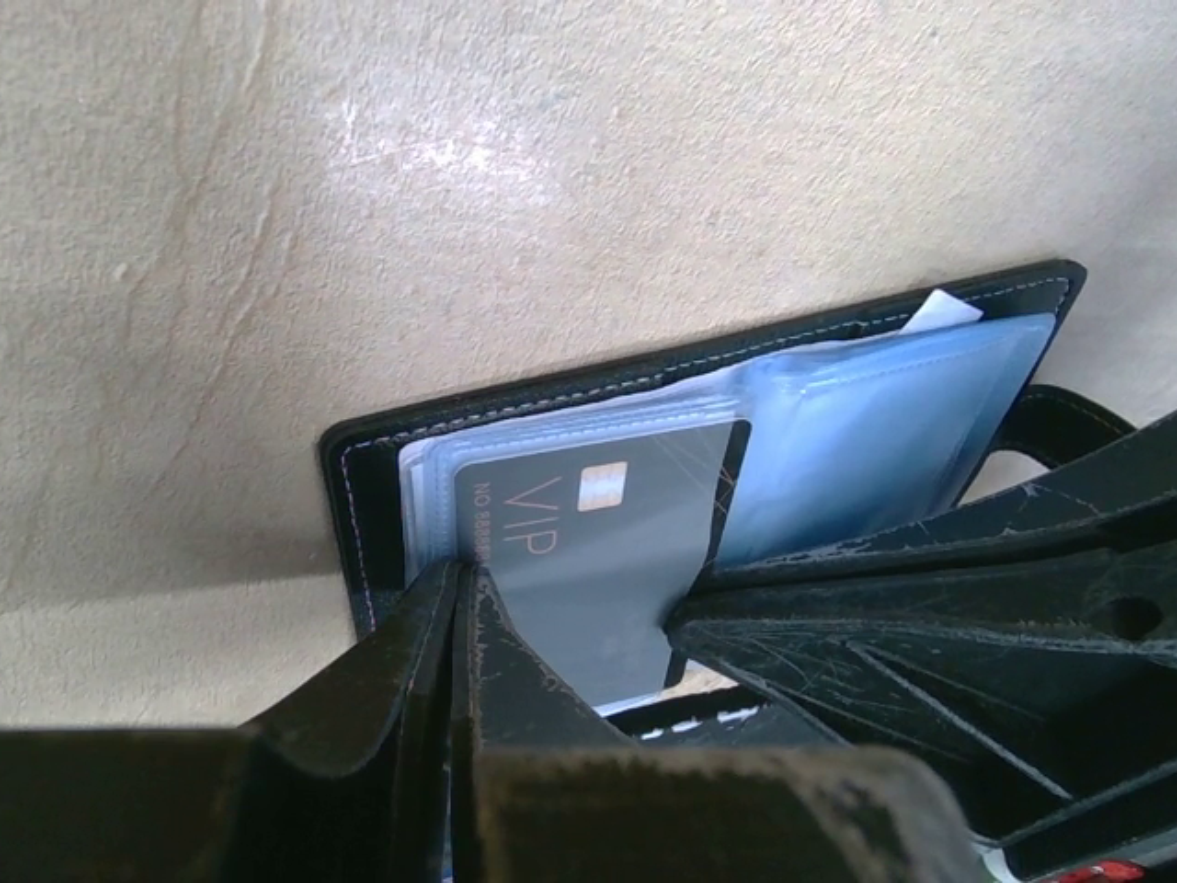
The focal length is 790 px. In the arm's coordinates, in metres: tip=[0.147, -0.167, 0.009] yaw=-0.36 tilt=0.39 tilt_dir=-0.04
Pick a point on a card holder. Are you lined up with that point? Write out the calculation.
Card holder: at (1030, 289)
Where the gripper would land: (445, 552)
Gap right in the picture ≈ 0.124 m
Gap up in the picture ≈ 0.037 m
Picture right, in the arm's axes = (cos(yaw), sin(yaw)) = (cos(-0.36), sin(-0.36)) = (0.936, -0.352)
Picture up, in the arm's axes = (-sin(yaw), cos(yaw)) = (0.352, 0.936)
Move = gap right × picture right + gap up × picture up = 0.124 × (0.936, -0.352) + 0.037 × (0.352, 0.936) = (0.129, -0.009) m
Goal = tip + move = (0.147, -0.167) + (0.129, -0.009) = (0.276, -0.176) m
Distance to move = √(0.129² + (-0.009)²) = 0.129 m
Lined up (within 0.02 m)? 0.129 ≥ 0.02, so no
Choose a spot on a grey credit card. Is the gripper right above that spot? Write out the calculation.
Grey credit card: at (587, 523)
Where the gripper would land: (445, 552)
Gap right in the picture ≈ 0.026 m
Gap up in the picture ≈ 0.007 m
Picture right, in the arm's axes = (cos(yaw), sin(yaw)) = (cos(-0.36), sin(-0.36)) = (0.936, -0.352)
Picture up, in the arm's axes = (-sin(yaw), cos(yaw)) = (0.352, 0.936)
Move = gap right × picture right + gap up × picture up = 0.026 × (0.936, -0.352) + 0.007 × (0.352, 0.936) = (0.027, -0.003) m
Goal = tip + move = (0.147, -0.167) + (0.027, -0.003) = (0.174, -0.170) m
Distance to move = √(0.027² + (-0.003)²) = 0.027 m
Lined up (within 0.02 m)? 0.027 ≥ 0.02, so no
